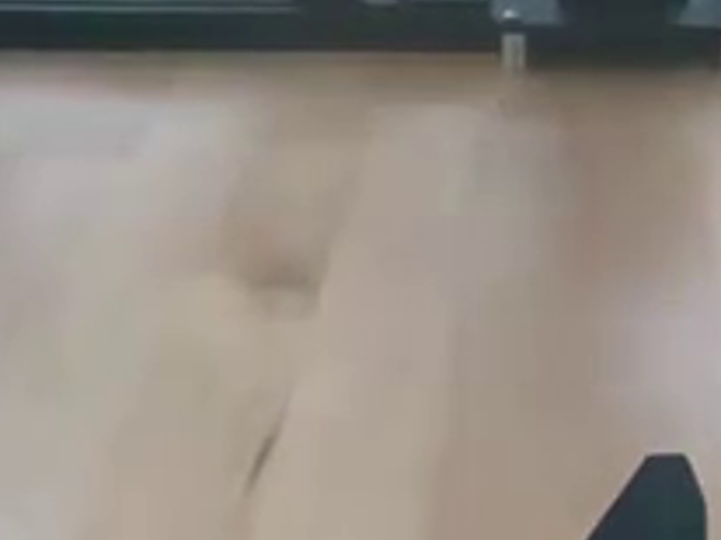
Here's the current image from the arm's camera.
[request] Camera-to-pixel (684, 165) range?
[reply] 459 mm
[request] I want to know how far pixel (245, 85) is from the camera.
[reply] 553 mm
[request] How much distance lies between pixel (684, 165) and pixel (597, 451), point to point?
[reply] 179 mm
